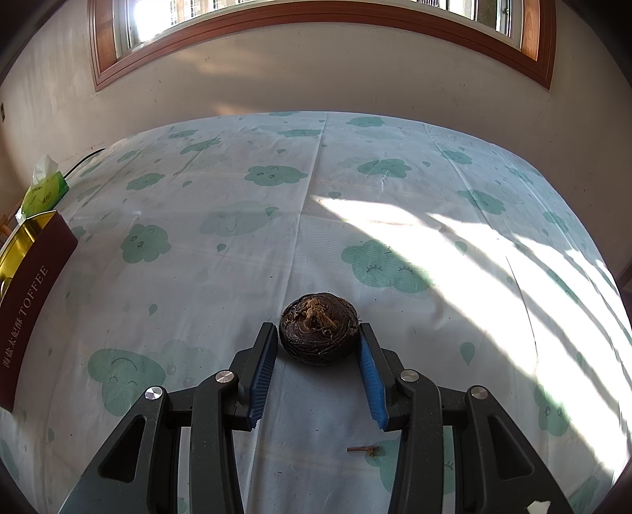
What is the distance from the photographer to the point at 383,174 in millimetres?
236

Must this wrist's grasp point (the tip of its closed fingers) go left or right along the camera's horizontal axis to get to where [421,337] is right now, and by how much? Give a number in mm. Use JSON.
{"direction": "right", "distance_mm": 60}

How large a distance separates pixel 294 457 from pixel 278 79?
713 millimetres

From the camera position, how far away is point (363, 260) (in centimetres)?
16.1

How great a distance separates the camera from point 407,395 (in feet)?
0.228

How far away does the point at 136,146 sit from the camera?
0.364 metres

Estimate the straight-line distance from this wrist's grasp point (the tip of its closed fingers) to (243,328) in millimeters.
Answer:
41

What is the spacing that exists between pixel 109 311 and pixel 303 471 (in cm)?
16.8

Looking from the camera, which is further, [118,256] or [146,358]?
[118,256]

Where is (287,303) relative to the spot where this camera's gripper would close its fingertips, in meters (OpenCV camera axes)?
(-0.017, -0.016, 0.012)

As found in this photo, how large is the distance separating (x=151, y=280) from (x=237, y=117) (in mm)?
391

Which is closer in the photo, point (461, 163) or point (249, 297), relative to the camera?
point (249, 297)

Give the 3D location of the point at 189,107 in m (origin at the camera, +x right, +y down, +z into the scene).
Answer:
(-0.386, -0.502, 0.562)

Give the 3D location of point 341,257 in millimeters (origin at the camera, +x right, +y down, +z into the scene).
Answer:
(19, -7, 163)

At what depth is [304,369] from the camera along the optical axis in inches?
4.56

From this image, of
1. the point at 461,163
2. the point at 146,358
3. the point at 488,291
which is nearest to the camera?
the point at 146,358

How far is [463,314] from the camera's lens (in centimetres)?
13.3

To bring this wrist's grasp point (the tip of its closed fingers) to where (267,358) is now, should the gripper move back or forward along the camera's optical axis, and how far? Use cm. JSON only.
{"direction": "back", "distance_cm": 3.3}

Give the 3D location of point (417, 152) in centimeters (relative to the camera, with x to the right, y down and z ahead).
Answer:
(14.0, -15.7, 28.2)

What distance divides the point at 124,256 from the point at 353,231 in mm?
198

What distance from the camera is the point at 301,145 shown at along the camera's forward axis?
0.285m

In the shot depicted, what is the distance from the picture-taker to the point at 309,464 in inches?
3.34

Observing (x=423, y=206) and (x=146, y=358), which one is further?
(x=423, y=206)

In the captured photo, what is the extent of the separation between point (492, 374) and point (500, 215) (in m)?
0.181

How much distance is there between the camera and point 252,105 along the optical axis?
55.6 centimetres

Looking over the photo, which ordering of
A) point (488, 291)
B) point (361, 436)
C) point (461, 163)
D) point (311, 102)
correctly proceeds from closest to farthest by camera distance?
point (361, 436) < point (488, 291) < point (461, 163) < point (311, 102)

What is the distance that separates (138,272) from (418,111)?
672 millimetres
